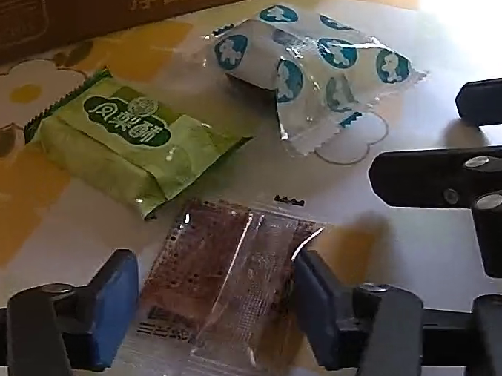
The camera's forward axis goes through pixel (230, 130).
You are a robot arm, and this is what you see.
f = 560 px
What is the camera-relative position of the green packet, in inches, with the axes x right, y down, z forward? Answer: (-1.1, 0.2, 7.5)
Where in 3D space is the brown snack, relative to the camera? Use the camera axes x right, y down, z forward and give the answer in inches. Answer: (0.1, 1.9, 6.5)
